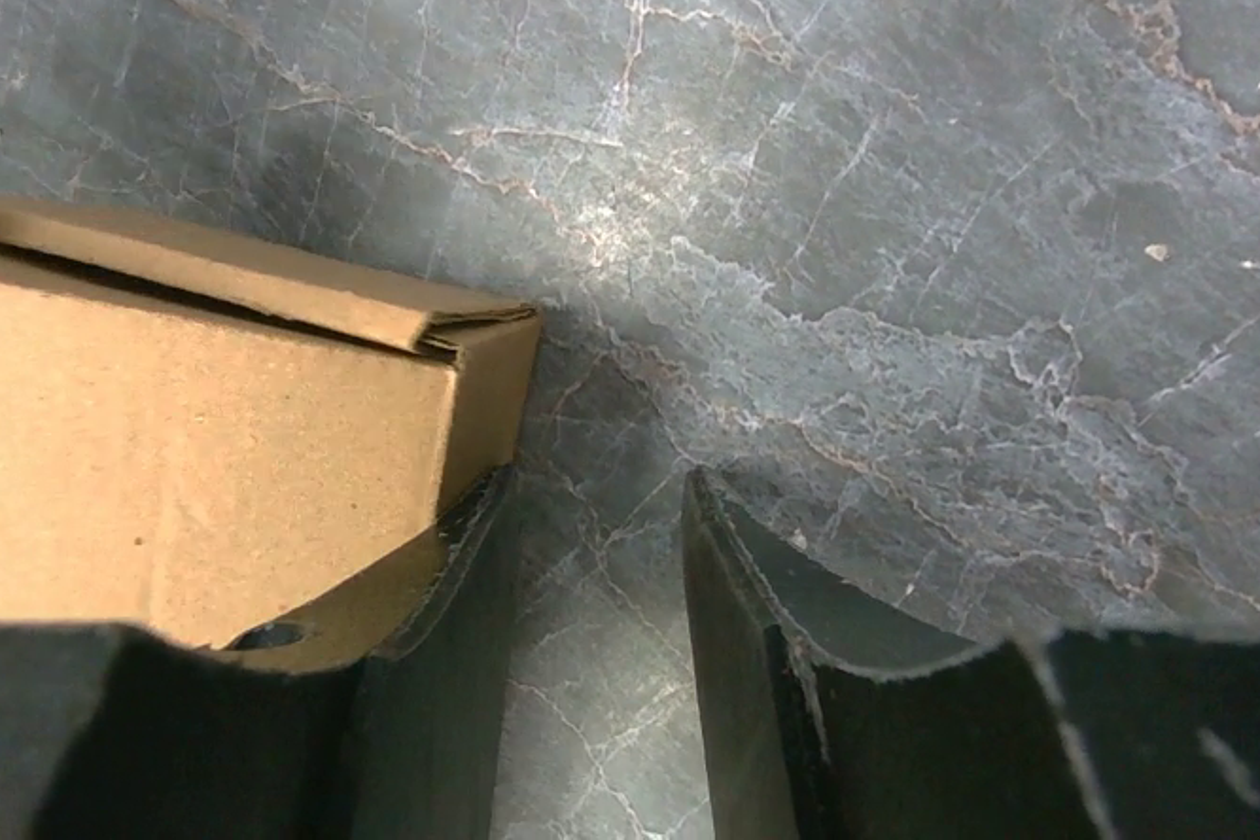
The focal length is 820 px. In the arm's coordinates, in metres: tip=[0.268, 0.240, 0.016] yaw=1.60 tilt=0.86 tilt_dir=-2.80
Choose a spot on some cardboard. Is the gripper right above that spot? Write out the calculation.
Cardboard: at (157, 413)
Going straight down, the gripper lands at: (616, 470)
Error right in the image ≈ -0.055 m
Error up in the image ≈ 0.016 m
Image right, in the arm's axes = (cos(yaw), sin(yaw)) = (cos(1.60), sin(1.60)) = (-0.029, 1.000)
Image up, in the arm's axes = (-sin(yaw), cos(yaw)) = (-1.000, -0.029)
Move = error right · image right + error up · image up = -0.055 · (-0.029, 1.000) + 0.016 · (-1.000, -0.029) = (-0.014, -0.055) m
Target = tip + move = (0.268, 0.240) + (-0.014, -0.055) = (0.254, 0.185) m
Length of the move = √((-0.014)² + (-0.055)²) = 0.057 m
Lined up (within 0.02 m)? 0.057 ≥ 0.02, so no
